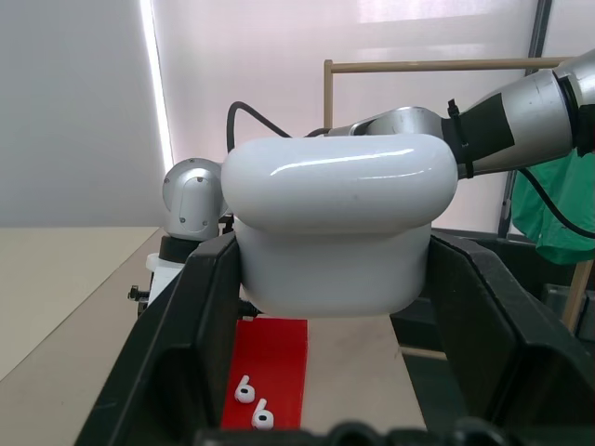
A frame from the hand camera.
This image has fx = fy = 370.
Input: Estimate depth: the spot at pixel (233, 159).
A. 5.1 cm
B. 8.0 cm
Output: B
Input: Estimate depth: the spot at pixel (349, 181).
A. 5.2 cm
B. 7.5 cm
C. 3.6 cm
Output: B
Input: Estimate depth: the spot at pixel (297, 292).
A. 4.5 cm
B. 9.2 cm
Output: B
